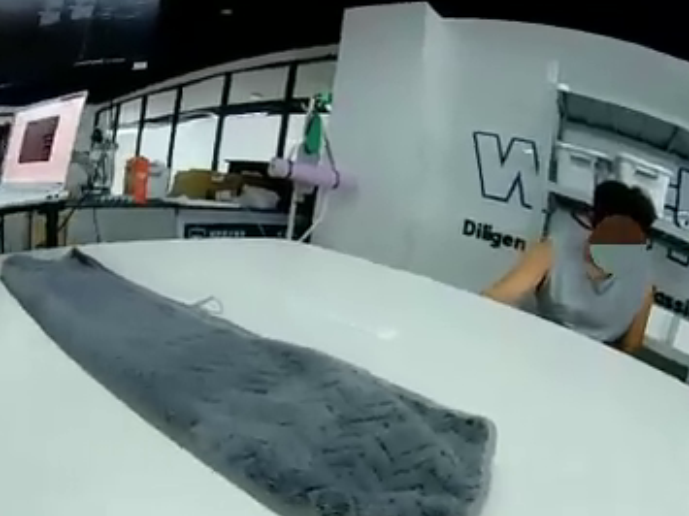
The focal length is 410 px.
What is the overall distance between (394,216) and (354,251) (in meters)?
0.431

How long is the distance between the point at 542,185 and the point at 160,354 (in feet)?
9.542

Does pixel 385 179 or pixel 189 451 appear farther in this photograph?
pixel 385 179

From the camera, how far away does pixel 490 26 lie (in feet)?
9.073

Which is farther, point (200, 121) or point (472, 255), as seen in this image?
point (200, 121)

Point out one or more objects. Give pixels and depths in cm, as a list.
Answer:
- towel (257, 394): 29.7 cm

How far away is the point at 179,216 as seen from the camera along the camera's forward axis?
2.448m

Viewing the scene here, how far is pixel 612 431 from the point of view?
38.8 centimetres

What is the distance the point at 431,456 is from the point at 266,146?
472.8cm

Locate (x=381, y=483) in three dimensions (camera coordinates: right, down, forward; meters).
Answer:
(0.025, 0.129, 0.210)

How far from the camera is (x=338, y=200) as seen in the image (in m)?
3.291

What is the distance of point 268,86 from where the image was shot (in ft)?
15.035

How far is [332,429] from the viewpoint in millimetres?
264

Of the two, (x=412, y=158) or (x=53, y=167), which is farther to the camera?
(x=412, y=158)

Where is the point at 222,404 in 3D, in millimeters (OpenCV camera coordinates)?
(-89, 106, 275)

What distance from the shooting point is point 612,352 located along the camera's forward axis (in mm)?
801

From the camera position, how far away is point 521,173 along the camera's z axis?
2.762 m

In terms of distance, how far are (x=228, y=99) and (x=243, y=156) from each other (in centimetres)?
88.5
